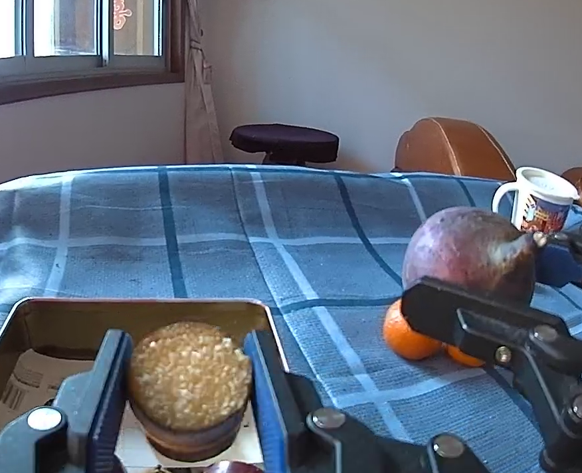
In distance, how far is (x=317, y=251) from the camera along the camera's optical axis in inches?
16.02

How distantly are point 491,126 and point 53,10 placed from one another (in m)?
2.514

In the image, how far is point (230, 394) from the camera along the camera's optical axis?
0.097 m

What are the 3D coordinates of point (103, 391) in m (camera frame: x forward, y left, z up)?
(0.080, 0.041, -0.036)

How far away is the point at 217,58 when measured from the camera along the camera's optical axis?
97.11 inches

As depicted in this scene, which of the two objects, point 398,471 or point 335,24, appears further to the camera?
point 335,24

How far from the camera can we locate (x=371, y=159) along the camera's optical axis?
8.468ft

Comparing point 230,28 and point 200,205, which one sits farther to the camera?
point 230,28

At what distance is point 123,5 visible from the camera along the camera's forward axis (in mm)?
1728

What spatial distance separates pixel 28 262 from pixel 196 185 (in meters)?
0.193

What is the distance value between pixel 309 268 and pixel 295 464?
302 millimetres

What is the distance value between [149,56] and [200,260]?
2010mm

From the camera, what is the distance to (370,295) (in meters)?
0.352

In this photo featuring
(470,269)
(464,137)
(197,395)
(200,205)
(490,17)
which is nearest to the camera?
(197,395)

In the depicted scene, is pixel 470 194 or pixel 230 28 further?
pixel 230 28

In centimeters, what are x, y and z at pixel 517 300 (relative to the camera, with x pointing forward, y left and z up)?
(11.3, -7.3, -1.9)

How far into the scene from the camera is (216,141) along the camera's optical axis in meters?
2.463

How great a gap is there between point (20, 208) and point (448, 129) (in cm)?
151.7

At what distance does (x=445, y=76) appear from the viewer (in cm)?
230.8

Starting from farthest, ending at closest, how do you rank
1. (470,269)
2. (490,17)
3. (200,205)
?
(490,17) > (200,205) > (470,269)

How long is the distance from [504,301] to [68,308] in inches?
8.56

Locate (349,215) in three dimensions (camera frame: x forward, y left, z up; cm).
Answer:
(46.5, -6.8, 2.4)

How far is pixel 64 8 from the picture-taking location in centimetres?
128.9
